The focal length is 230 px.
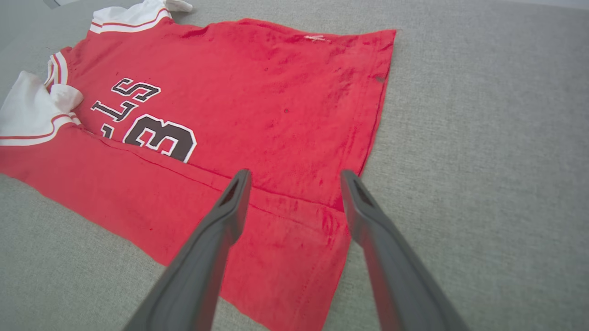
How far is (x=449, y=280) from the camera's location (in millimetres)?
136

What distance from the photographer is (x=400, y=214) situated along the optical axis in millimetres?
154

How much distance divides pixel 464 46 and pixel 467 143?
0.359 feet

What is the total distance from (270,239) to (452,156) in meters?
0.146

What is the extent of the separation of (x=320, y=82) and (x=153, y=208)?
0.597 feet

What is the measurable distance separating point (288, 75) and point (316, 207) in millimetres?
131

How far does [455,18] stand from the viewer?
230 millimetres

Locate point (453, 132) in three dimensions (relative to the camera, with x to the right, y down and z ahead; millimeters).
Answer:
(124, -23, 171)

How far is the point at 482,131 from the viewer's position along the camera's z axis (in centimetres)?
16.8

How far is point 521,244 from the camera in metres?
0.136

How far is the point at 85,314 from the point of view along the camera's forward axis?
6.91 inches

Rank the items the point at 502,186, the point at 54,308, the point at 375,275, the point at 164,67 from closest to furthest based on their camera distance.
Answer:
1. the point at 375,275
2. the point at 502,186
3. the point at 54,308
4. the point at 164,67

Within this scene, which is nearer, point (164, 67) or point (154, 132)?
point (154, 132)

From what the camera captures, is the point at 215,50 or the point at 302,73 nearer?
the point at 302,73

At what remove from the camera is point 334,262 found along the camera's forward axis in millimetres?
147

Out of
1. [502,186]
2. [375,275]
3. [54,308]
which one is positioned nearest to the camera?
[375,275]

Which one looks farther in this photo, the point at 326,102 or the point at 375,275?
the point at 326,102

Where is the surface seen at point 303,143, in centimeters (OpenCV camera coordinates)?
(0.9, -1.6, 18.5)

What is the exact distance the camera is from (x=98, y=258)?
0.187 metres

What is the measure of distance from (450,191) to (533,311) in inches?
3.24

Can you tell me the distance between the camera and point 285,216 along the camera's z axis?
0.164 meters

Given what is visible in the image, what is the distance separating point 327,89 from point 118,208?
0.695 feet

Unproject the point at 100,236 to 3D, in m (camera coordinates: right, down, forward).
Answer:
(-0.170, 0.066, 0.193)
